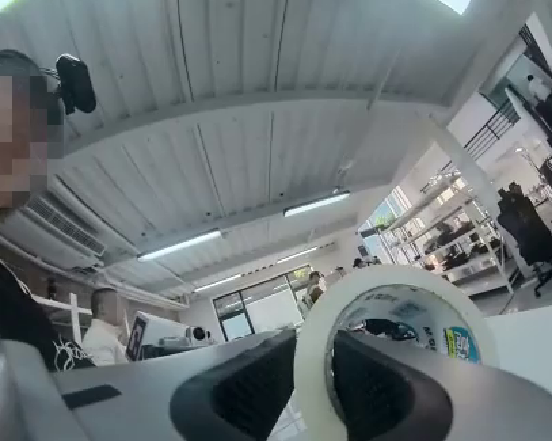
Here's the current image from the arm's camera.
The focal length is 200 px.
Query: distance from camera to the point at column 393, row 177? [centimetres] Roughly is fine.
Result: 383
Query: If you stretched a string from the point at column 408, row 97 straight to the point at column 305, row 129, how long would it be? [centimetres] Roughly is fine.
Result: 143
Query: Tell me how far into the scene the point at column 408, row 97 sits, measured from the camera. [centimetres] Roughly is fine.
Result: 205
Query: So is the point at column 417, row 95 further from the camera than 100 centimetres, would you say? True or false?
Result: true
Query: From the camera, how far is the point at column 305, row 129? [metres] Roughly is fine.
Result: 2.25
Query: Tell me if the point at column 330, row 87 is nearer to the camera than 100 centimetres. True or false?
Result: false
